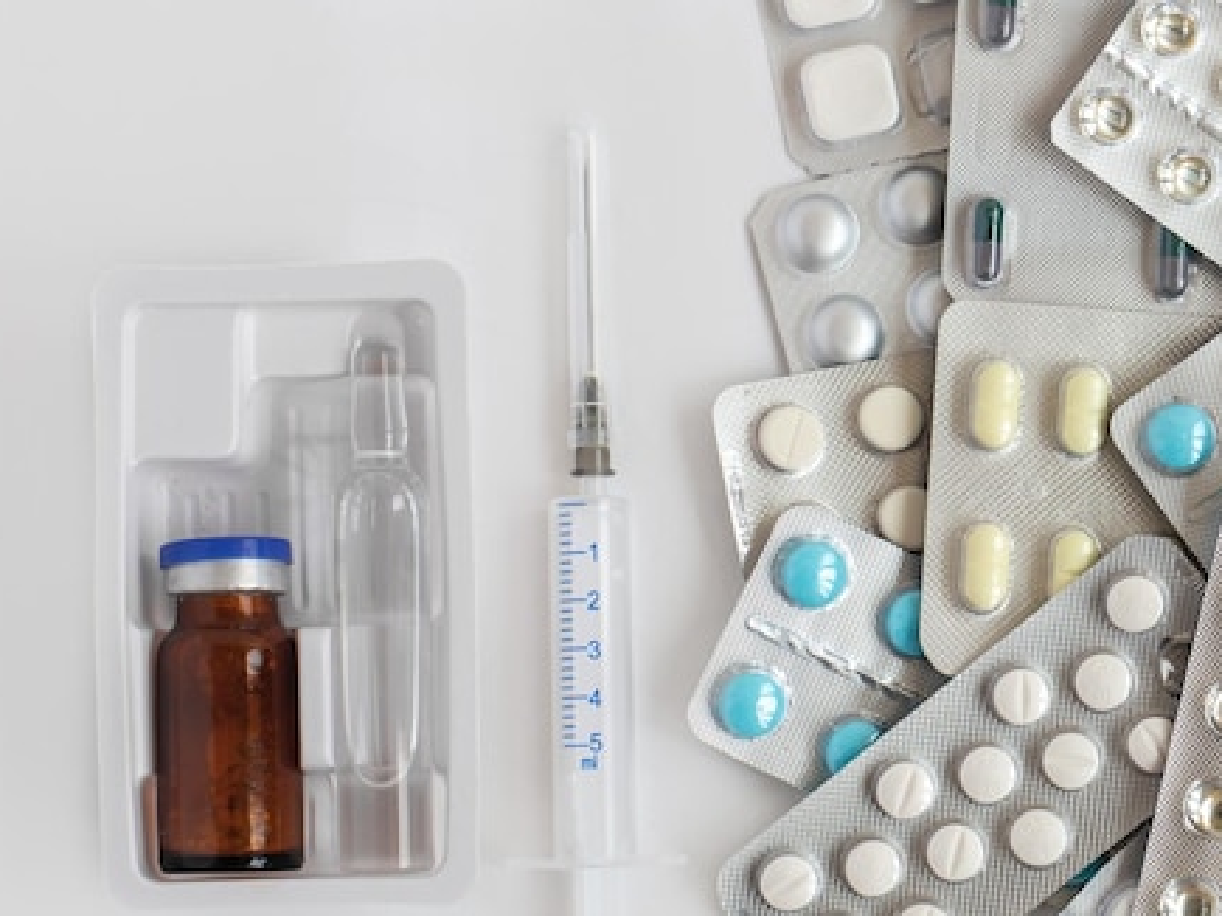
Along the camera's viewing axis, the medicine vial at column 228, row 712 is 461 millimetres out.
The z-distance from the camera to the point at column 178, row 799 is 465 millimetres.
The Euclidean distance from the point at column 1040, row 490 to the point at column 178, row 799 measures 154 millimetres.
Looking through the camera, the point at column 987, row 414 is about 460 millimetres away.
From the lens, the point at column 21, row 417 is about 480 millimetres away.
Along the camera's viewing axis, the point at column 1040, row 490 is 466 millimetres out.
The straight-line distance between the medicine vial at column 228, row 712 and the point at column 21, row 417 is 67 millimetres.
